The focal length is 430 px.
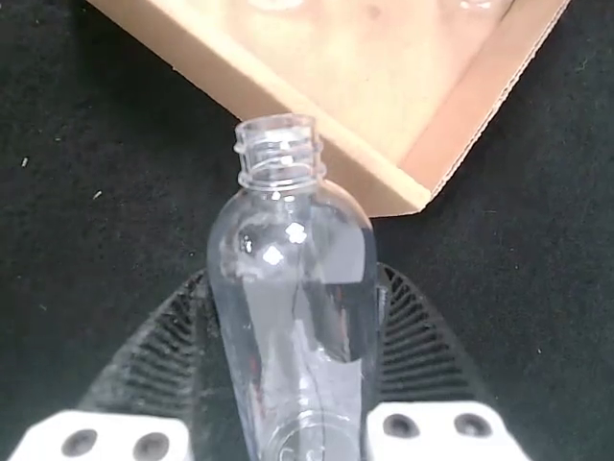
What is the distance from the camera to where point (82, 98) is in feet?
0.574

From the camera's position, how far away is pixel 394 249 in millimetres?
193

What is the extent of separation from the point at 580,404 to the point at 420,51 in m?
0.180

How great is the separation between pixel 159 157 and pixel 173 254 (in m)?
0.040

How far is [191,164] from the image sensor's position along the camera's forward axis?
18.0cm

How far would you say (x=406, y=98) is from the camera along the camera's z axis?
197 millimetres

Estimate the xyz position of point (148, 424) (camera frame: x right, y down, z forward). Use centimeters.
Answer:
(-2.8, 3.6, 8.0)

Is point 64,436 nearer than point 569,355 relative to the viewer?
Yes

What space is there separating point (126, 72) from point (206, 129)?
39 mm

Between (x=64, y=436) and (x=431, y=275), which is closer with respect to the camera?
(x=64, y=436)

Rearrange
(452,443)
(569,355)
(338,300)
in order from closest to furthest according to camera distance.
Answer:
(452,443), (338,300), (569,355)

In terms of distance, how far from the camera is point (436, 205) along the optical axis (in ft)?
0.650

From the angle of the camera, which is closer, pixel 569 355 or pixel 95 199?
pixel 95 199

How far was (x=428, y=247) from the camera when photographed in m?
0.196

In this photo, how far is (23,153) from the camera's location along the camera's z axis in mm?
170

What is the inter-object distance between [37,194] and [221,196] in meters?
0.070

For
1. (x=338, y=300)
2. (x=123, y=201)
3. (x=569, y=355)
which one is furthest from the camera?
(x=569, y=355)

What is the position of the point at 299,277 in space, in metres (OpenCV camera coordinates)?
(-0.001, 0.013, 0.109)

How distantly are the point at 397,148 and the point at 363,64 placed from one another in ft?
0.132

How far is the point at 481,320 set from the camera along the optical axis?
198 millimetres

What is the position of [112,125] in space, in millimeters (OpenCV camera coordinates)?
(-76, -40, 176)

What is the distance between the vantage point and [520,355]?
20.0 cm

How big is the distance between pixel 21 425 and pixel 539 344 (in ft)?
0.723
